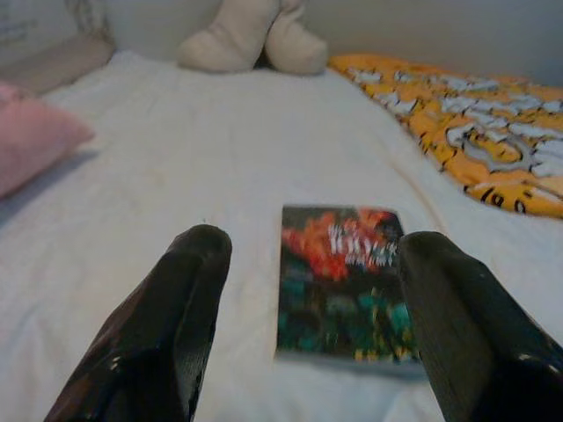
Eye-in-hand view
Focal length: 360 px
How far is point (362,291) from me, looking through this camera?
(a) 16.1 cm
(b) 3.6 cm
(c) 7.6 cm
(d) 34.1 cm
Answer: (d)
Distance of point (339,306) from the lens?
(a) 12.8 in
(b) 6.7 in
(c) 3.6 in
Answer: (a)
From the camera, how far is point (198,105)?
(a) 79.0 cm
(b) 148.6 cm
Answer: (a)
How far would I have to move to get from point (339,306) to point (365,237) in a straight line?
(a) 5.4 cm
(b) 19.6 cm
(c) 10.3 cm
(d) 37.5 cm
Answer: (c)
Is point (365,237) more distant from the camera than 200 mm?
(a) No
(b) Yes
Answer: (b)
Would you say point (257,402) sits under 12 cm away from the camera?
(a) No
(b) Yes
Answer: (a)
